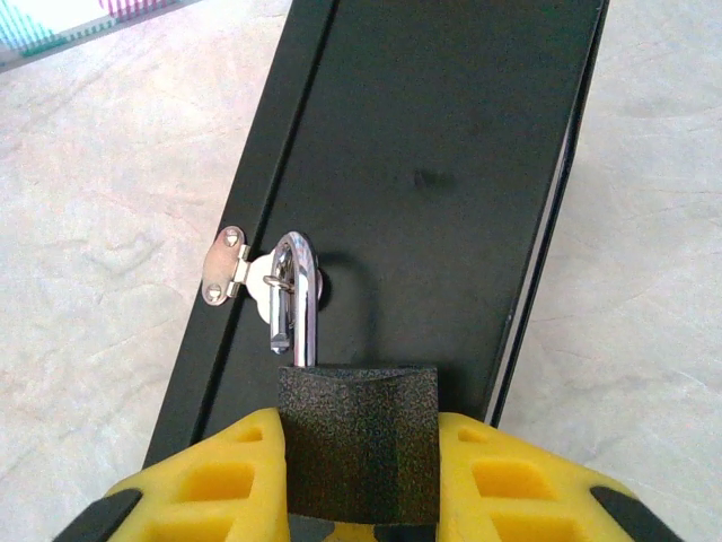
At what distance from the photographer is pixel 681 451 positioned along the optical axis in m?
0.221

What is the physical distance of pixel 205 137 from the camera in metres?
0.387

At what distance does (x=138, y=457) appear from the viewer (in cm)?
35.6

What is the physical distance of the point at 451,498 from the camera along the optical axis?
61mm

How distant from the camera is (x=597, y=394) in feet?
0.785

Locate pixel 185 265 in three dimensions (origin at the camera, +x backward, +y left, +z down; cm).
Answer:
(-37.1, 14.3, -0.6)

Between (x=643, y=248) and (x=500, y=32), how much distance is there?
17.8 cm

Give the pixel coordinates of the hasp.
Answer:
(231, 269)

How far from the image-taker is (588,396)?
241 millimetres

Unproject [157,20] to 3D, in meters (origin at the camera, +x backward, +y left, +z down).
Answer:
(-0.442, 0.200, -0.253)

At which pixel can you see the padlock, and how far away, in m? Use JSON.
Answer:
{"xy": [359, 435], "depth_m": 0.082}

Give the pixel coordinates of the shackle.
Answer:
[296, 311]

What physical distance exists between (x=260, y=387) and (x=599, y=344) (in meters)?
0.199

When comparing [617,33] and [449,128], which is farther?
[617,33]

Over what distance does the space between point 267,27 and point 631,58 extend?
0.281 m

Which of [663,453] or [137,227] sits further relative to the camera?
[137,227]

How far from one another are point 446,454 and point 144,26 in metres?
0.523

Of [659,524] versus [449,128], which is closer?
[659,524]

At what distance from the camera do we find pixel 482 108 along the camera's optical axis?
4.64 inches

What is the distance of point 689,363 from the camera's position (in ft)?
0.740
